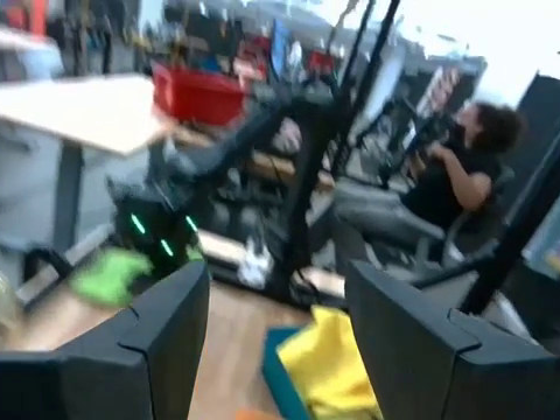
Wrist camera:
Operator: depth of the person at pixel 449,163
A) 491 cm
B) 313 cm
C) 199 cm
Robot: C) 199 cm
Operator: Quick one: the point at 229,98 nearer the lens than the point at 392,345?
A) No
B) Yes
Robot: A) No
Operator: quick q: the point at 196,336 under 20 cm from the cam?
A) Yes
B) No
Robot: A) Yes
Operator: Determine whether the point at 502,142 is positioned farther from the camera than the point at 331,370.
A) No
B) Yes
Robot: B) Yes
Operator: From this vantage point, how far off is the point at 475,161?
A) 383 cm
B) 197 cm
Robot: B) 197 cm
